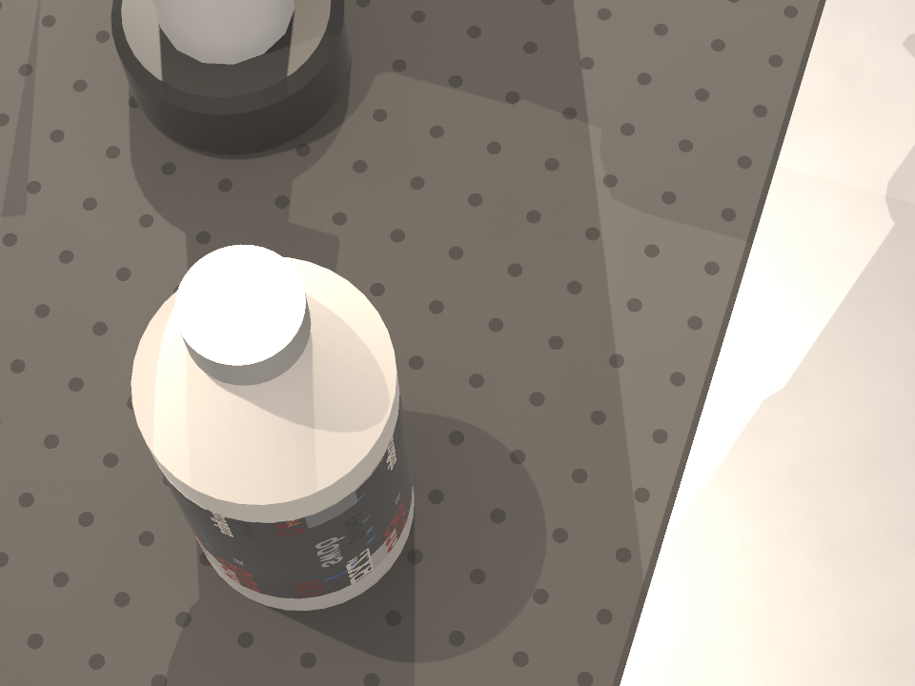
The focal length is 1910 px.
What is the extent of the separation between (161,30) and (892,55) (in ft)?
3.196

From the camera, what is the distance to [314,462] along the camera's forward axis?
0.464 meters

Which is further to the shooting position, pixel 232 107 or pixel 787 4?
pixel 787 4

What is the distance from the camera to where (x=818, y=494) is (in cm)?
134.0

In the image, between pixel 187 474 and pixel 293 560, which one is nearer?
pixel 187 474

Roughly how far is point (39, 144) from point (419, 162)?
125 millimetres

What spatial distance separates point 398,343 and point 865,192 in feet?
2.937

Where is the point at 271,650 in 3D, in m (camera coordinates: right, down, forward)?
(-0.055, 0.091, 0.564)

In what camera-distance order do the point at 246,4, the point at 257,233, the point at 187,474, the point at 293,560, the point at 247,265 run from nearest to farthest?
the point at 247,265, the point at 187,474, the point at 293,560, the point at 246,4, the point at 257,233

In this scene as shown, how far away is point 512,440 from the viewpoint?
587mm

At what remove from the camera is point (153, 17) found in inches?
23.79

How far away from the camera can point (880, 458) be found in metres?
1.349

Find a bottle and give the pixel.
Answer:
[278,426]

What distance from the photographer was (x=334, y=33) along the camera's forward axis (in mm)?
604

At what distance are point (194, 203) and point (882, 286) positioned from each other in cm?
87.4

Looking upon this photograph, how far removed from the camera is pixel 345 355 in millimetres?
464

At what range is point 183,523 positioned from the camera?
579 mm

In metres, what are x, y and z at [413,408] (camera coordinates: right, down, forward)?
(-0.014, 0.020, 0.591)
